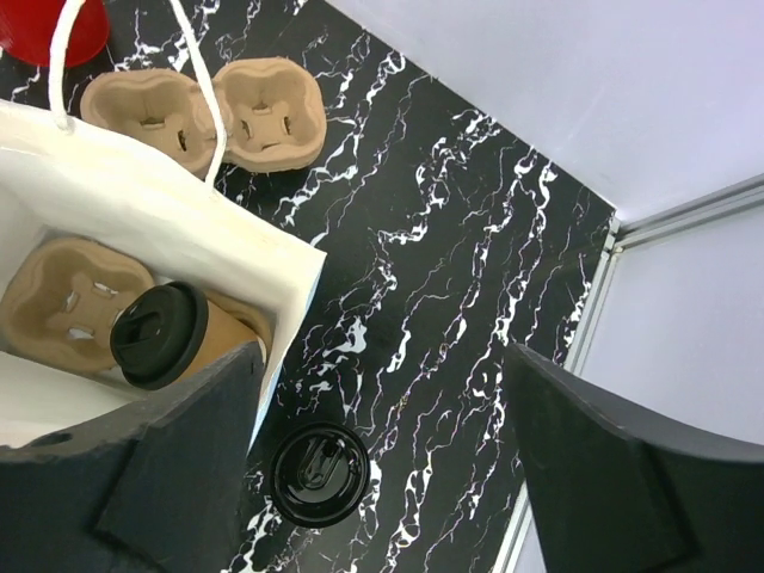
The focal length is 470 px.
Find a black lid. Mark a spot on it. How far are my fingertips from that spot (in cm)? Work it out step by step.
Where the fingertips would meet: at (381, 352), depth ≈ 14.9 cm
Black lid: at (319, 470), depth ≈ 41.7 cm
Forward = object depth - fingertip depth = 41.7 - 14.9 = 26.8 cm
Right of the fingertips ≈ -5.9 cm
Down from the fingertips ≈ 14.1 cm
Distance = √(forward² + right² + down²) = √(26.8² + (-5.9)² + 14.1²) = 30.9 cm
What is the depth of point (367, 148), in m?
0.561
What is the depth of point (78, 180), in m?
0.250
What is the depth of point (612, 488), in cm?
7.8
